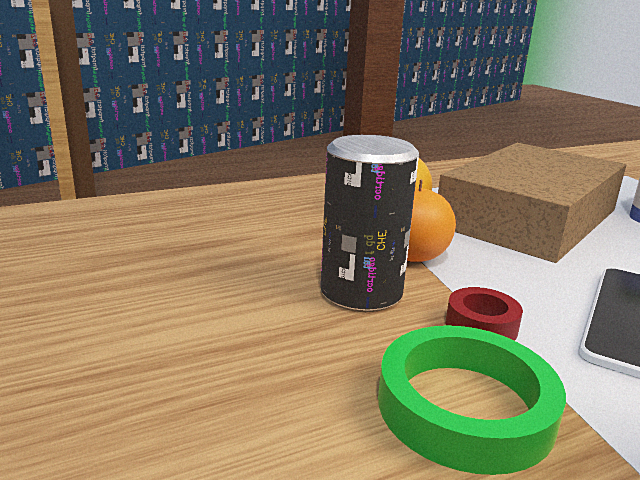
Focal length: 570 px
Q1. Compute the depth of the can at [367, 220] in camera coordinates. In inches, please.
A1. 15.6 in

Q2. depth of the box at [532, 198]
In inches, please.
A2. 20.5 in

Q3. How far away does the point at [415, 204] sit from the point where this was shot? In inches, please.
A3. 19.0 in

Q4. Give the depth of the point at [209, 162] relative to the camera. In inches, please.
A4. 119.5 in

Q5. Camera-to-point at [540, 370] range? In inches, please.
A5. 13.1 in

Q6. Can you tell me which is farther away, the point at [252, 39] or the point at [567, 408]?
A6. the point at [252, 39]

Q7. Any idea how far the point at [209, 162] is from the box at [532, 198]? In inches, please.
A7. 104.7 in

